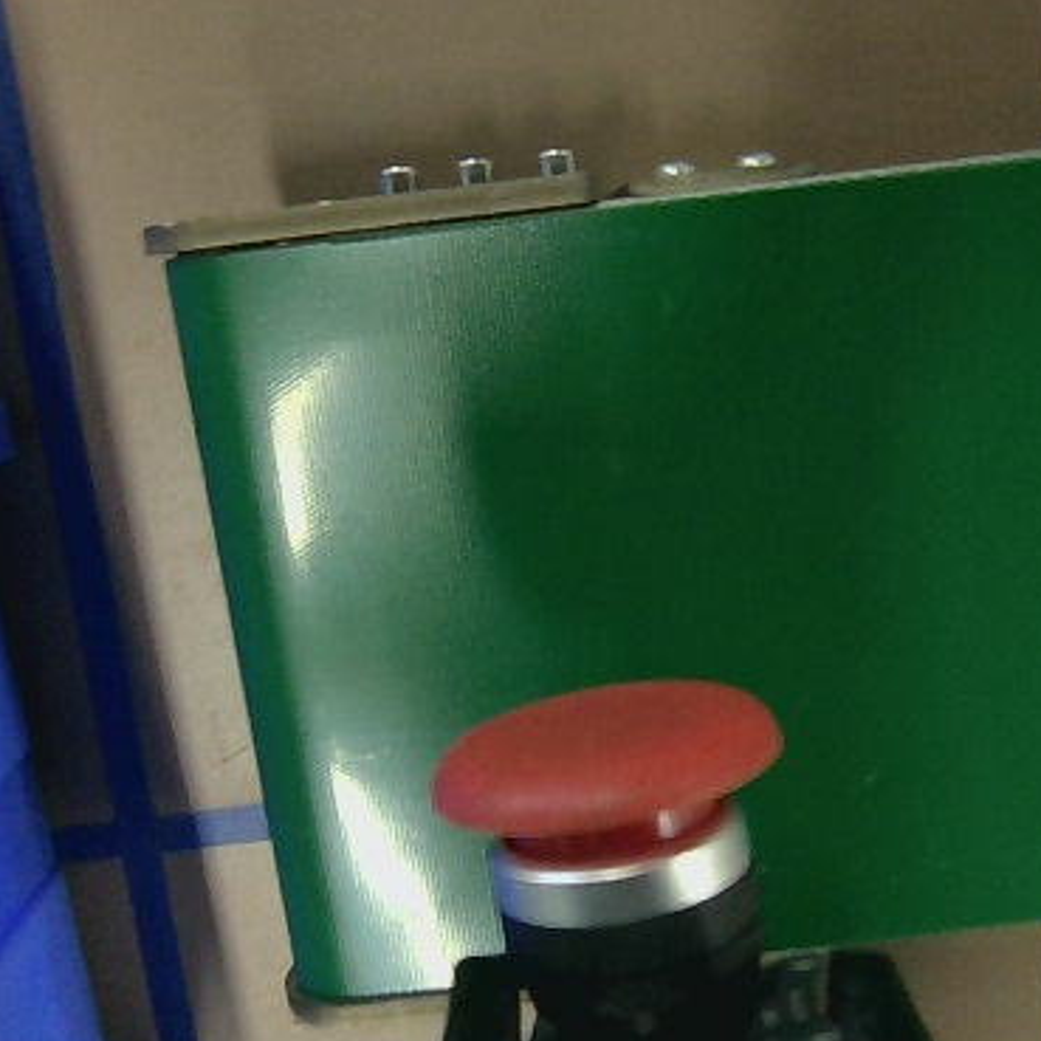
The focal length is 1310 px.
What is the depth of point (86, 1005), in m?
0.305
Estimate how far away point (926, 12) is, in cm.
26.0
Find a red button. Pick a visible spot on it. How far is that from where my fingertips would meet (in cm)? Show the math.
Where the fingertips would meet: pixel (692, 1030), depth ≈ 16.0 cm
Red button: pixel (630, 754), depth ≈ 14.8 cm
Ahead = object depth - fingertip depth = 14.8 - 16.0 = -1.2 cm
Right of the fingertips ≈ -0.8 cm
Down from the fingertips ≈ -3.6 cm
Straight-line distance = √(ahead² + right² + down²) = √((-1.2)² + (-0.8)² + (-3.6)²) = 3.9 cm
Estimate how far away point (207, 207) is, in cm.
26.6
